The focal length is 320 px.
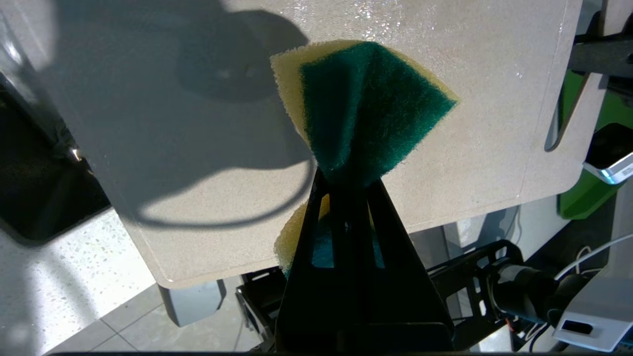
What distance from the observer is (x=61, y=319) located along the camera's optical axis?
0.327m

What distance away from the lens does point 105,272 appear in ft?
1.089

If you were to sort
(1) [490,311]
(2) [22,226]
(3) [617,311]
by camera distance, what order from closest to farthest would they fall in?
1. (2) [22,226]
2. (3) [617,311]
3. (1) [490,311]

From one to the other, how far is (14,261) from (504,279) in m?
0.675

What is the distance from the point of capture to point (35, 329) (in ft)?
1.044

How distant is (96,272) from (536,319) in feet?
2.039

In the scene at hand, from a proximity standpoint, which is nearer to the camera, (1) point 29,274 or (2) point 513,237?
(1) point 29,274

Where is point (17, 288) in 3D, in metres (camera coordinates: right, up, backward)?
(-0.285, -0.102, -0.302)

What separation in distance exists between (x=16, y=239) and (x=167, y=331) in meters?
1.115

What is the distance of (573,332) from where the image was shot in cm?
46.0

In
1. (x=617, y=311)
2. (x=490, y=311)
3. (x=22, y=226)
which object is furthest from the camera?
(x=490, y=311)

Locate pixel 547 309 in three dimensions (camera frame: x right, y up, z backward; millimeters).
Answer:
(357, -199, -490)

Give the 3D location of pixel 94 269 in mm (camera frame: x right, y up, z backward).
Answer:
(-229, -91, -327)

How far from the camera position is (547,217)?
2.445 ft

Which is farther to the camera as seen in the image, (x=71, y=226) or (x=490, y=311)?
(x=490, y=311)

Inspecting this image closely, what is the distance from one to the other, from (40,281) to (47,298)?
0.069 ft

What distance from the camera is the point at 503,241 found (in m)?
0.627

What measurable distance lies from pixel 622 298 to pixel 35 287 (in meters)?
0.699

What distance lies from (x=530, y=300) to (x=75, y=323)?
2.053 feet

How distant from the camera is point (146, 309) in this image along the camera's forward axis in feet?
3.873

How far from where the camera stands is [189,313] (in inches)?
40.11

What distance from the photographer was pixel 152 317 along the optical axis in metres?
1.196

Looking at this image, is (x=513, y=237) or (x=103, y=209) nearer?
(x=103, y=209)
